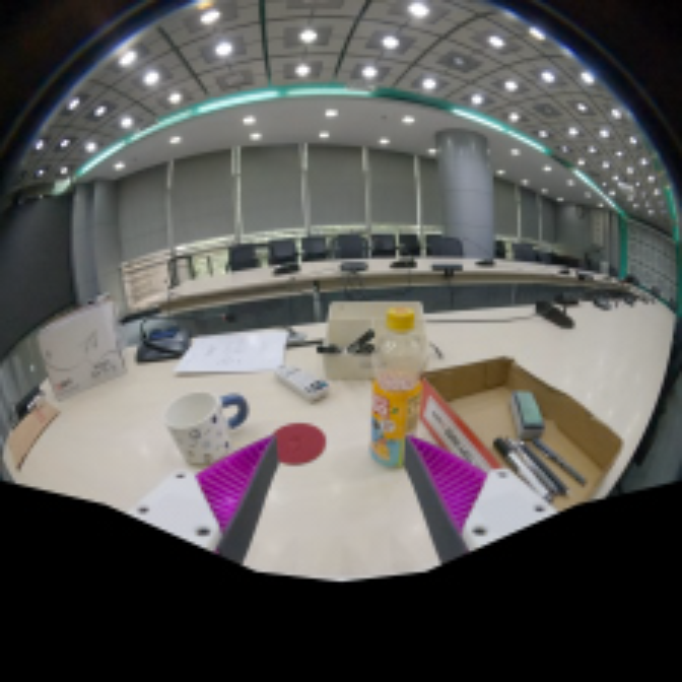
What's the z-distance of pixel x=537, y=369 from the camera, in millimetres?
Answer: about 511 millimetres
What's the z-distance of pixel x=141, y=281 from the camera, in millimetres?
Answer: about 4165 millimetres
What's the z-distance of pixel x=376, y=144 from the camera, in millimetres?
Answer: about 4530 millimetres
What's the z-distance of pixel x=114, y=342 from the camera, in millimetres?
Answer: about 547 millimetres
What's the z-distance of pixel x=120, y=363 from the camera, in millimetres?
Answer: about 571 millimetres
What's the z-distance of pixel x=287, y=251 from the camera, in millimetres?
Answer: about 4698 millimetres
